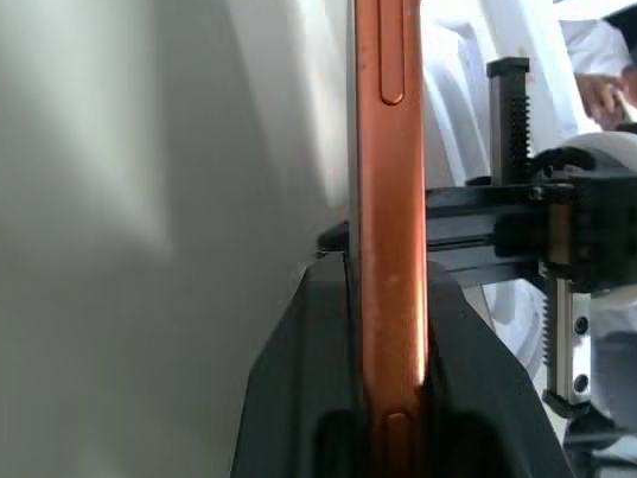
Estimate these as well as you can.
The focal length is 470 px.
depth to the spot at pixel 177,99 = 11 cm
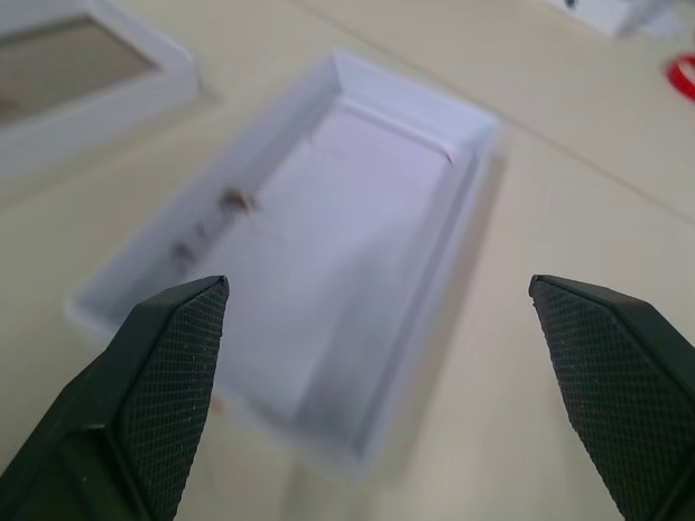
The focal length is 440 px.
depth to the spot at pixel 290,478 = 13 cm
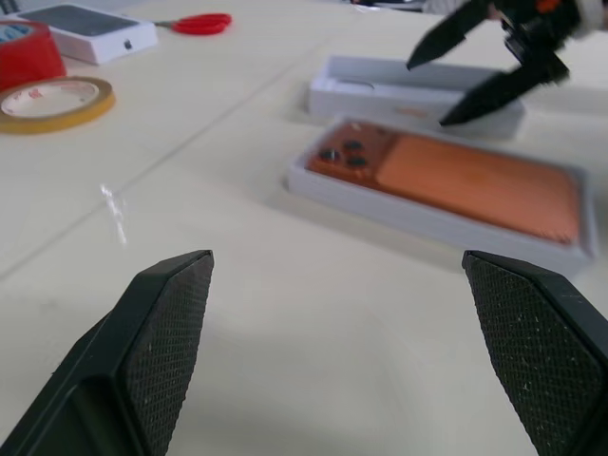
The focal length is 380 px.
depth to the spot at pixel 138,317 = 6 cm
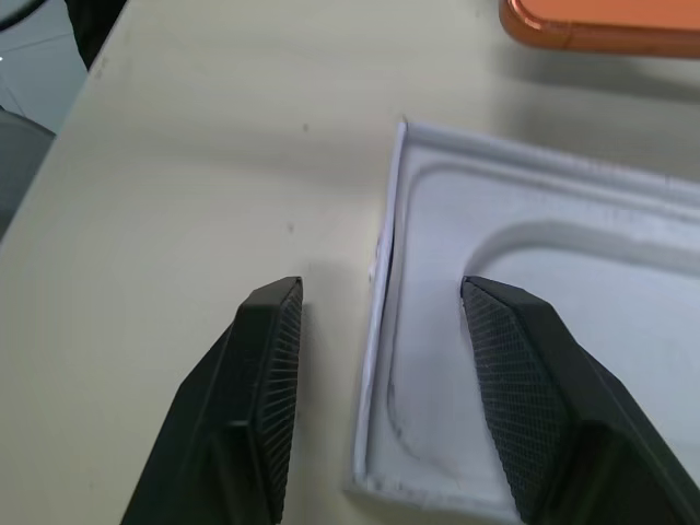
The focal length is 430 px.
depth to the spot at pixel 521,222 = 12 cm
